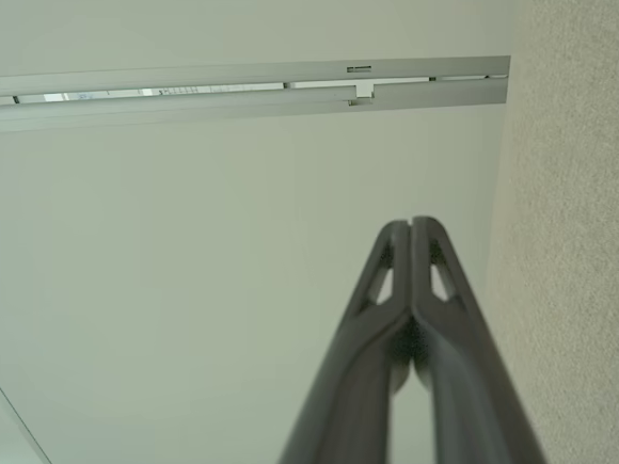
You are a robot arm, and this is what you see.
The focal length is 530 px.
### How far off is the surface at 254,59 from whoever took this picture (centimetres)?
Around 72.4 centimetres.

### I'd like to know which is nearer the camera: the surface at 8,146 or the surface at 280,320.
The surface at 8,146.

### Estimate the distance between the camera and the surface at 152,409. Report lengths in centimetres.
Around 109.9 centimetres.

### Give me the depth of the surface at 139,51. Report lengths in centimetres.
Around 72.2 centimetres.

